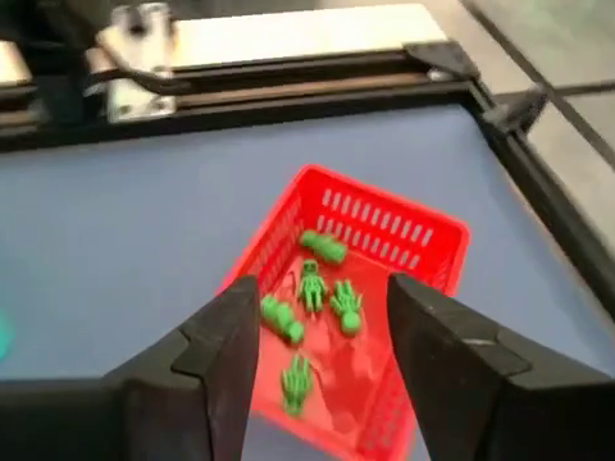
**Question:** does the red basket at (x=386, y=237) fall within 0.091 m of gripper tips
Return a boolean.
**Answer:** false

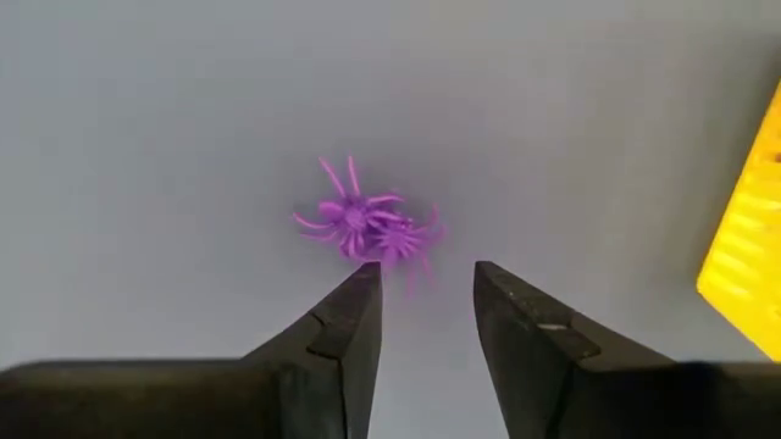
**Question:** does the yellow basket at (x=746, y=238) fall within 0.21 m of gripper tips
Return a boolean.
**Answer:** true

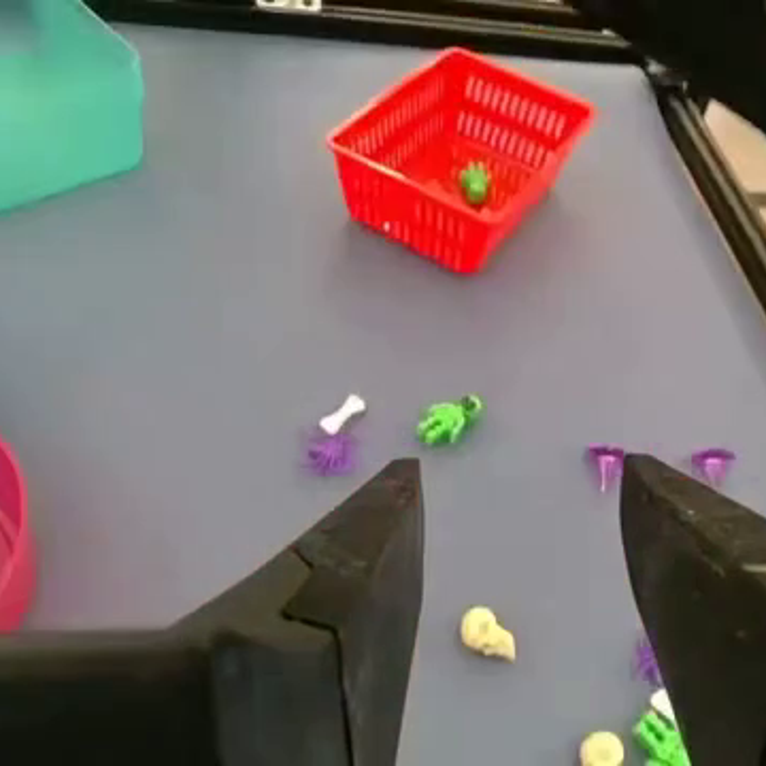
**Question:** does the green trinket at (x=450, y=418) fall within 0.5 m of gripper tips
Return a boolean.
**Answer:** true

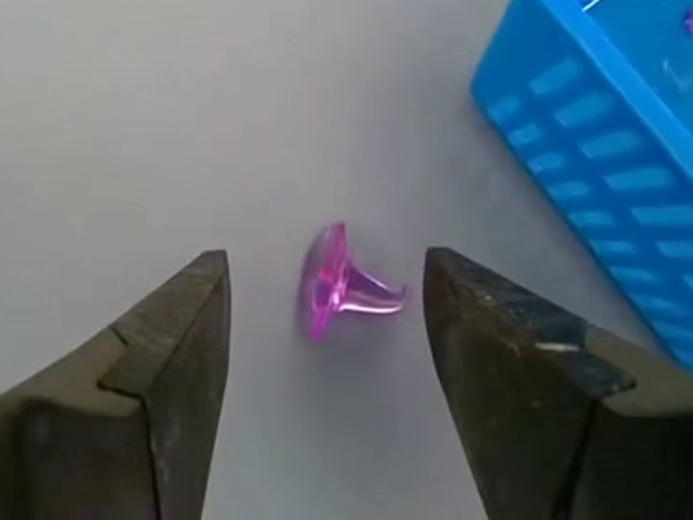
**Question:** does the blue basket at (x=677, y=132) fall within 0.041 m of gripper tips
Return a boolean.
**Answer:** false

